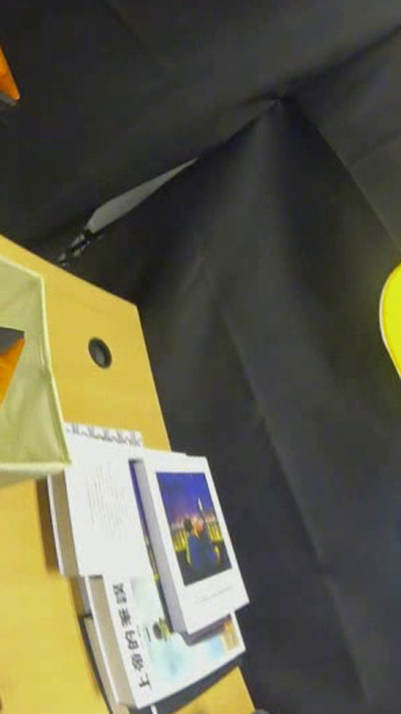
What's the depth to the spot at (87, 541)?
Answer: 43.7 cm
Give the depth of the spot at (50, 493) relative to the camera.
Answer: 45.5 cm
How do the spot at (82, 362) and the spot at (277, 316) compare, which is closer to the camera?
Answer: the spot at (82, 362)
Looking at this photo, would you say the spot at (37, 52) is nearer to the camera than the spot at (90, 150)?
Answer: yes
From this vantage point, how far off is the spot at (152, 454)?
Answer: 60.2 cm
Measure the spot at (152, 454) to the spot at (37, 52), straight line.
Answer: 73.3 cm
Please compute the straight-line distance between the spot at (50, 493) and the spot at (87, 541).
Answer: 7.1 cm
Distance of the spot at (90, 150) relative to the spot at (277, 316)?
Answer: 58.0 cm
